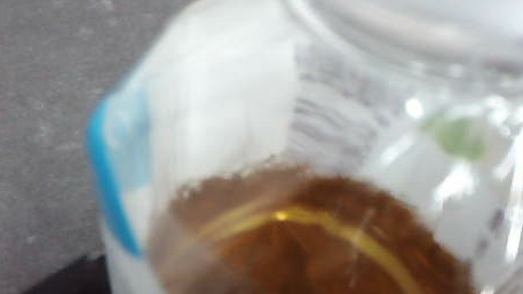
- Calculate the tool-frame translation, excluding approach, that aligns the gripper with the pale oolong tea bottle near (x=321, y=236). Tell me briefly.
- Move 1.6 centimetres right and 7.8 centimetres down.
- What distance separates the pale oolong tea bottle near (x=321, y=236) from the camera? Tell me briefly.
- That's 27.4 centimetres.
